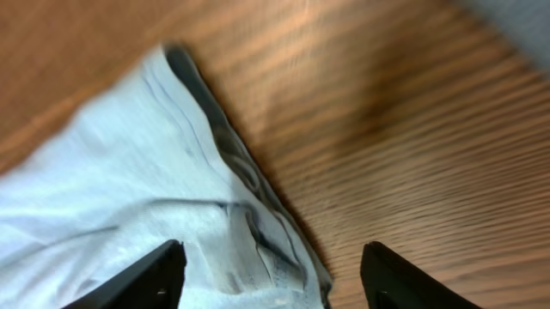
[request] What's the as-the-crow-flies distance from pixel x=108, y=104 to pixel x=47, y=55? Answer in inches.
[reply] The straight-line distance between pixel x=108, y=104 and pixel x=47, y=55 is 1.8 in.
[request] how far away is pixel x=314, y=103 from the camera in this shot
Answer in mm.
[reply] The camera is separated from pixel x=314, y=103 by 122 mm.
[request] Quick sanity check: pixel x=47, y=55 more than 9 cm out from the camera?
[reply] Yes.
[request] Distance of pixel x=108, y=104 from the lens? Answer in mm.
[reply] Relative to the camera, pixel x=108, y=104 sits at a depth of 139 mm.
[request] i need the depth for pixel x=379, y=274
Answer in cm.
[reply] Measured from the camera, pixel x=379, y=274 is 8.1 cm away.
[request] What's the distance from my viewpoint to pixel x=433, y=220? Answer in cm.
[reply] The distance between the lens and pixel x=433, y=220 is 12.9 cm.
